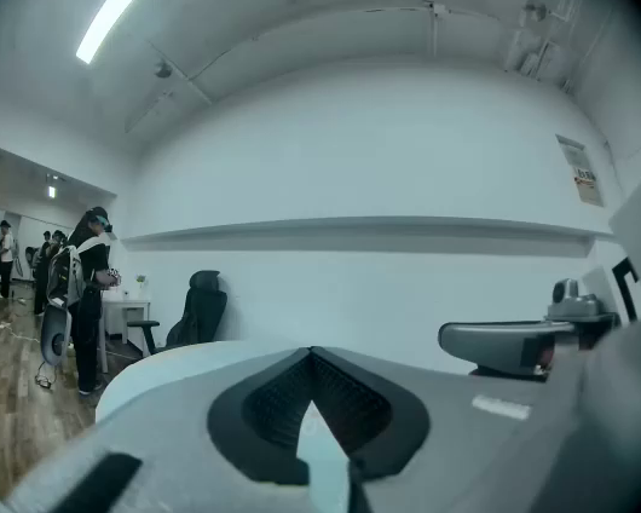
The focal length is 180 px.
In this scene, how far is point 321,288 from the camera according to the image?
1.087 m

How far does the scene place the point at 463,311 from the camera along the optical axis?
86.7 centimetres

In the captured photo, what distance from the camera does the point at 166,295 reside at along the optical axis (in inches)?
55.89

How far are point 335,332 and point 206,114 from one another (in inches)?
101.36

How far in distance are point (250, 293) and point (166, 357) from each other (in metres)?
0.682

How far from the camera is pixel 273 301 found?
45.00 inches

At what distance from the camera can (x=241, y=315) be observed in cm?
118.5

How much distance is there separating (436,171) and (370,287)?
748 millimetres

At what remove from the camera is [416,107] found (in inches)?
38.02

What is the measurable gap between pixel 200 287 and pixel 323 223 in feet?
3.335

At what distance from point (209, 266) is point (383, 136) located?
5.150 ft

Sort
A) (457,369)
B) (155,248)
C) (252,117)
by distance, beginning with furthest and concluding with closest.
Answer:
(155,248) → (252,117) → (457,369)

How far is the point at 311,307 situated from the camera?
1.080 m

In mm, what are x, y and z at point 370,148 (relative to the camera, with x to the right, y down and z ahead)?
(310, -648, 1003)

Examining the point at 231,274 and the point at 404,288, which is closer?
the point at 404,288

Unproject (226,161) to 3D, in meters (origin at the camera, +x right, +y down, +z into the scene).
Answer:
(-0.751, -0.790, 1.286)

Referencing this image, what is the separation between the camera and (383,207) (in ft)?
3.047

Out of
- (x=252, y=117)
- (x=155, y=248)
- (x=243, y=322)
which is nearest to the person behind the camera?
(x=243, y=322)

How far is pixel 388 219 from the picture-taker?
961 millimetres

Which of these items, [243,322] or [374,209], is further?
[243,322]

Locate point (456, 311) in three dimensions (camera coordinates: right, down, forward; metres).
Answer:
(0.760, 0.297, 0.879)

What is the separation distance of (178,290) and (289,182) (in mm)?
1398

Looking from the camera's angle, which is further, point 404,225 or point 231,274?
point 231,274
